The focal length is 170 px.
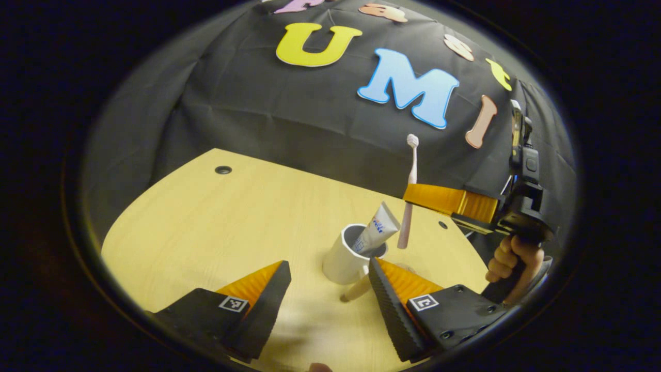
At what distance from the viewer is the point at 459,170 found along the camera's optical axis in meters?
0.77

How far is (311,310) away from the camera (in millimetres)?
250

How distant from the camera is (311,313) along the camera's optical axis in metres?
0.24

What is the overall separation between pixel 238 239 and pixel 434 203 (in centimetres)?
41.6

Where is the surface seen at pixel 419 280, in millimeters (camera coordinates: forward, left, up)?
(95, -68, -79)

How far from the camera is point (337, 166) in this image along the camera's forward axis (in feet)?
2.82

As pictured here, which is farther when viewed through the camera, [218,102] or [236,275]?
[218,102]

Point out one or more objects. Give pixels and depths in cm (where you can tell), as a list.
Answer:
- pale wooden desk [206,227]: 33.2 cm
- black cloth wall [268,119]: 72.5 cm
- toothbrush [405,224]
- short wooden handle [356,290]: 25.6 cm
- toothpaste [376,233]: 26.4 cm
- white cup [343,256]: 28.7 cm

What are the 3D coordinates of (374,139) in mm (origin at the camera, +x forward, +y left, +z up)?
(793, -224, 292)

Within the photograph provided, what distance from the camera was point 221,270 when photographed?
25.7 cm

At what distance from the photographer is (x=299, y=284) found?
0.30 metres

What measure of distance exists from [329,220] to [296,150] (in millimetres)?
477

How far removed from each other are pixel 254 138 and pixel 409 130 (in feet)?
2.70

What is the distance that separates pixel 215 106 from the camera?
2.126ft

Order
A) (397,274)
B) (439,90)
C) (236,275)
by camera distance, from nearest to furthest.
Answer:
(397,274), (236,275), (439,90)

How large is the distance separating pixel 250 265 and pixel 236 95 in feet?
2.92

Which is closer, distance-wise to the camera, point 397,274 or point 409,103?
point 397,274

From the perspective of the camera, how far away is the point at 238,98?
64.8 centimetres
